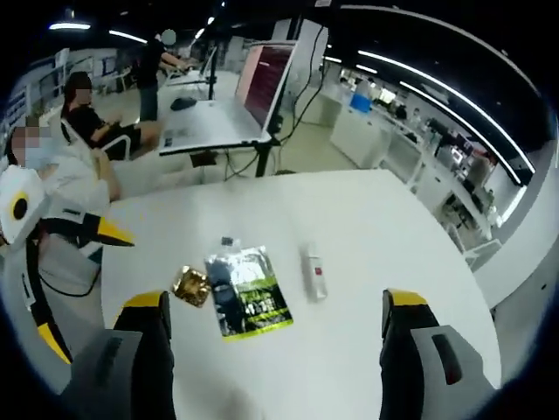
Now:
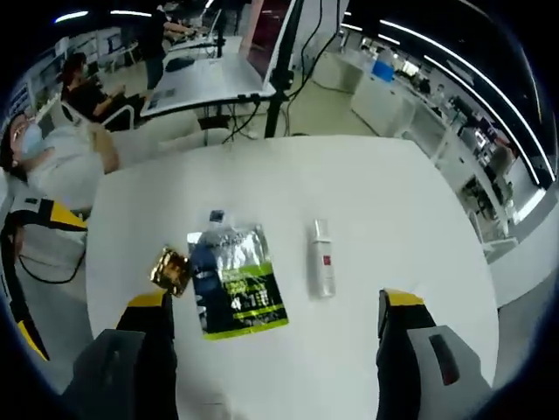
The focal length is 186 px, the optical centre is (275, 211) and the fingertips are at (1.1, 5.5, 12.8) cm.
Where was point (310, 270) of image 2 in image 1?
[306, 280]
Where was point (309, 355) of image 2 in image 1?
[313, 349]
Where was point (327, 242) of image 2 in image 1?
[317, 258]
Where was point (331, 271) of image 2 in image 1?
[322, 279]
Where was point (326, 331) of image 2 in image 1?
[324, 328]
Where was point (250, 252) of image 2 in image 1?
[257, 269]
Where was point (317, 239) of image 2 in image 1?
[309, 256]
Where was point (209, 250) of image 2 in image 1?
[223, 268]
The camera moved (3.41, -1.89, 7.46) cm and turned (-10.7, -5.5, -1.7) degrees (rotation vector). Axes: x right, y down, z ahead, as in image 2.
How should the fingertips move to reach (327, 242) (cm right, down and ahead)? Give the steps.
Same point in image 1: (317, 258)
Lens distortion: small
Corrected for the turn = (317, 258) rotated by (10.7, 5.5, 1.7) degrees = (334, 225)
Parallax in y = 225 - 242 = -17 px
Pixels from centre = 225 - 211 = 14 px
Depth = (focal length * move down - pixels from centre * move ahead) / parallax = (186 * (-1.89) - 14 * 7.46) / (-17) = (-351.54 - 104.44) / (-17) = -455.98 / (-17) = 26.8 cm
Right of the camera: about 7.8 cm
Down from the camera: about 4.7 cm
From the fingertips = (right, down, depth) - fingertips = (7.8, 4.7, 26.8) - (1.1, 5.5, 12.8) = (6.7, -0.8, 14.0) cm
Between the fingers? no
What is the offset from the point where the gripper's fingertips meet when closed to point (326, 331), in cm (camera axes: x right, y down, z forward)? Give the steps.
Same point in image 1: (324, 328)
Lens distortion: significant, but it mostly cancels in the depth
Corrected for the turn = (324, 328) rotated by (10.7, 5.5, 1.7) degrees = (335, 288)
Parallax in y = 288 - 331 = -43 px
Pixels from centre = 288 - 211 = 77 px
Depth = (focal length * move down - pixels from centre * move ahead) / parallax = (186 * (-1.89) - 77 * 7.46) / (-43) = (-351.54 - 574.42) / (-43) = -925.96 / (-43) = 21.5 cm
Right of the camera: about 7.1 cm
Down from the camera: about 16.8 cm
From the fingertips = (right, down, depth) - fingertips = (7.1, 16.8, 21.5) - (1.1, 5.5, 12.8) = (6.0, 11.3, 8.7) cm
Between the fingers? no
